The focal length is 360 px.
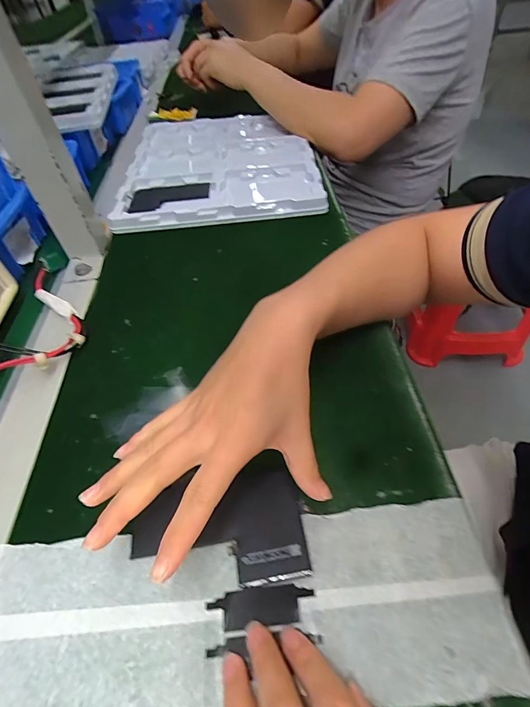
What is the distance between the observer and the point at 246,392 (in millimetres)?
207

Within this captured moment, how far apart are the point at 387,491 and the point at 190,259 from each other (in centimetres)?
32.1

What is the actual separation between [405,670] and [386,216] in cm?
77.1

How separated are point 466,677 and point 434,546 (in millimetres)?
58

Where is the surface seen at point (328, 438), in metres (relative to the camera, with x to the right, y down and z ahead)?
(0.046, 0.062, 0.261)

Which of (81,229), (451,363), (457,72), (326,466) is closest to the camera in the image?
(326,466)

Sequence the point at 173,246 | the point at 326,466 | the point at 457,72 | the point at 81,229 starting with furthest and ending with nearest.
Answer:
the point at 457,72 > the point at 173,246 > the point at 81,229 > the point at 326,466

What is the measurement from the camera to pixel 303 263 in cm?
41.8

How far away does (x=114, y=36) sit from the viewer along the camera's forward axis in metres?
1.116

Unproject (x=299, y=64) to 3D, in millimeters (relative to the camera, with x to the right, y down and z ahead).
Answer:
(82, -676, 838)

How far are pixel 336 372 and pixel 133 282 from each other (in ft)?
0.816

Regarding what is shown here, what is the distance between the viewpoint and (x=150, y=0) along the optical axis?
121.2 centimetres

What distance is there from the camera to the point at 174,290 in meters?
0.383

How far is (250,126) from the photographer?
61.1 cm

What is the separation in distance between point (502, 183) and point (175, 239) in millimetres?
947

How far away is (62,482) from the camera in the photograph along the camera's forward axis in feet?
0.854

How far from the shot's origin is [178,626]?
7.93 inches

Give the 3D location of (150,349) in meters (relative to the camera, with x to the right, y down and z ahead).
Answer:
(-0.106, -0.003, 0.331)

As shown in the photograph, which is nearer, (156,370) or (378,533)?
(378,533)

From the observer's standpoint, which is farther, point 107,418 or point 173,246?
point 173,246

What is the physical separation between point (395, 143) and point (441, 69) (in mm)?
136

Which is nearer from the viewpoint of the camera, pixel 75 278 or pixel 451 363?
pixel 75 278

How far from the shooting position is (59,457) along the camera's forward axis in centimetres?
27.2
